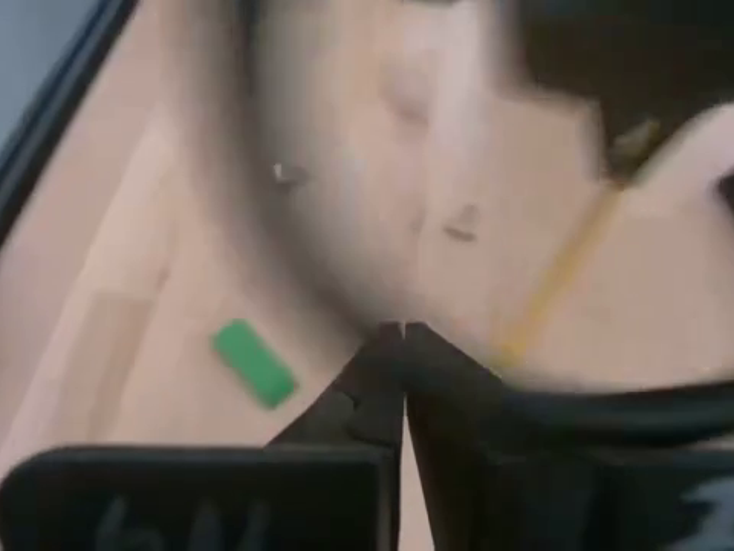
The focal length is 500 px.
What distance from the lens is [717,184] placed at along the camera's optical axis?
35.6 centimetres

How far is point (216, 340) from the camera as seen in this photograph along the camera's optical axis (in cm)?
26.0

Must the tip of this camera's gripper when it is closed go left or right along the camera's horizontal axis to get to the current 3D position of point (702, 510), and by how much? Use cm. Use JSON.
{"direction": "right", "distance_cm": 1.6}

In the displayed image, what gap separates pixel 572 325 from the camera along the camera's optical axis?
11.62 inches

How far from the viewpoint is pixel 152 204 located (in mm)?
295

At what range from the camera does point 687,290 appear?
0.316 metres

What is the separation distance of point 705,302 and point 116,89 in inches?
16.08

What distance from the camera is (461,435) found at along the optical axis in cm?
6.8

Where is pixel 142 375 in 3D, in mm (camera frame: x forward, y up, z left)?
(251, -51, 115)

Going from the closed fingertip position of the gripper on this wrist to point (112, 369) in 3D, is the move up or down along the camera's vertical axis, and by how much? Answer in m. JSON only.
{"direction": "down", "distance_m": 0.031}

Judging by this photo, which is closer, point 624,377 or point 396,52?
point 624,377

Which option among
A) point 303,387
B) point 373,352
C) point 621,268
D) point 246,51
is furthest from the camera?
point 246,51

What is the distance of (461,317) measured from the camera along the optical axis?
288mm

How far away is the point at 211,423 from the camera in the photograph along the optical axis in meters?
0.246

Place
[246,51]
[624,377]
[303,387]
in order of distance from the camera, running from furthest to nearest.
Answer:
[246,51]
[624,377]
[303,387]

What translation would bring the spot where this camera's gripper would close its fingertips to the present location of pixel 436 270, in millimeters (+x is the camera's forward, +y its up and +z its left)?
(190, 21, -34)

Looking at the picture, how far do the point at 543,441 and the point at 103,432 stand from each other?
23.8 cm

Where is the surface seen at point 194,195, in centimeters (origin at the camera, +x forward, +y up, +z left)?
(30.2, 4.9, 10.6)

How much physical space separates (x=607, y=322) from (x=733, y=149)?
0.195 meters

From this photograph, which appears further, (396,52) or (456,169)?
(396,52)

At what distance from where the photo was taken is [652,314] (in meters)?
0.305

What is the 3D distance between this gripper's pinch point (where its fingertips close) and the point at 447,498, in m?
0.038

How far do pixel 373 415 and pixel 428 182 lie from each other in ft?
0.901

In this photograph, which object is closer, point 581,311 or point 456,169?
point 581,311

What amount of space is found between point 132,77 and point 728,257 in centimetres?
42.0

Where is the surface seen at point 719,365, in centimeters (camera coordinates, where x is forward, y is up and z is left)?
(29.6, -5.3, -20.7)
